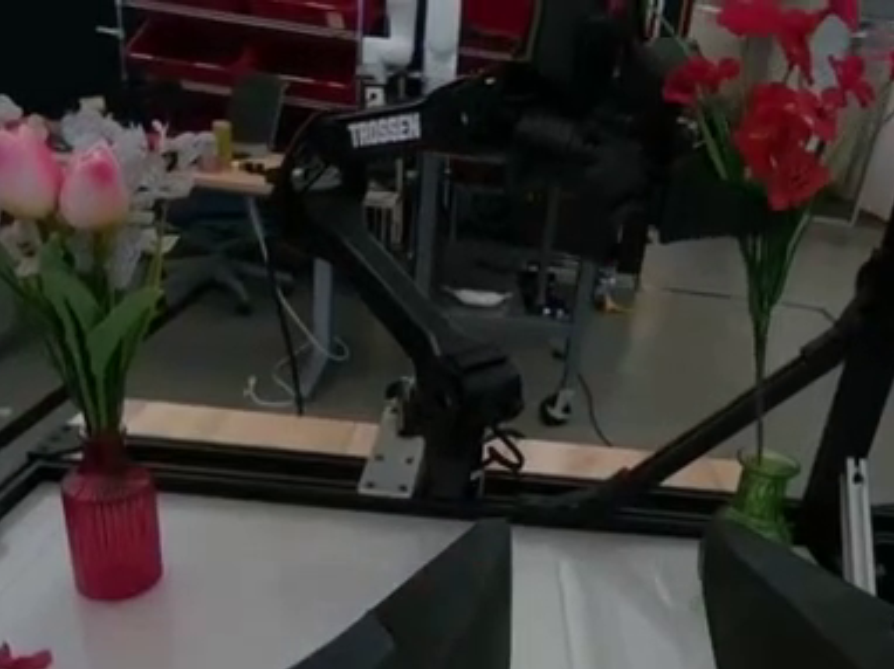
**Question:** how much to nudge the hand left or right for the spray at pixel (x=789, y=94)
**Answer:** 13 centimeters right

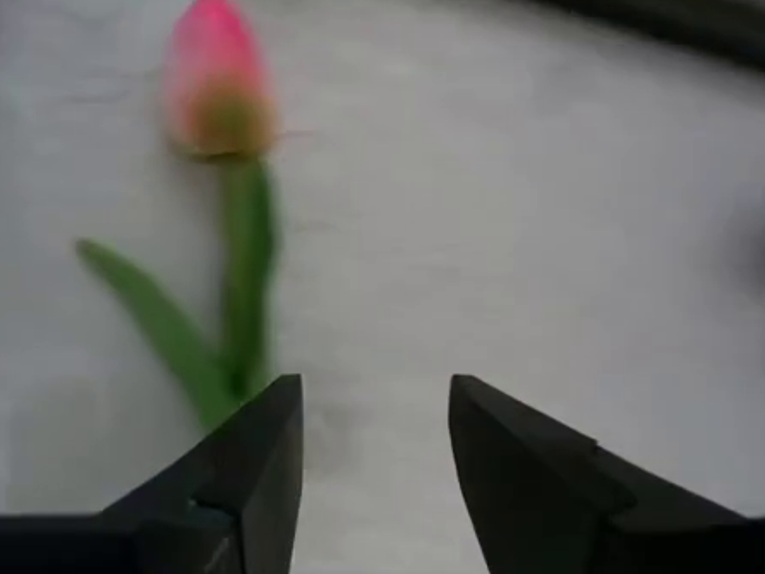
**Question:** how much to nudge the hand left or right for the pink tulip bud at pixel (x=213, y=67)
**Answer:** 4 centimeters left

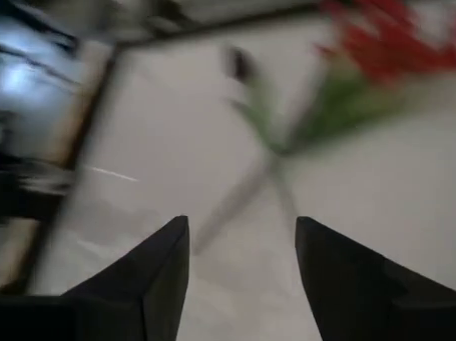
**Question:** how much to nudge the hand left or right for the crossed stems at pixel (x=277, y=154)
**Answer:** 6 centimeters right

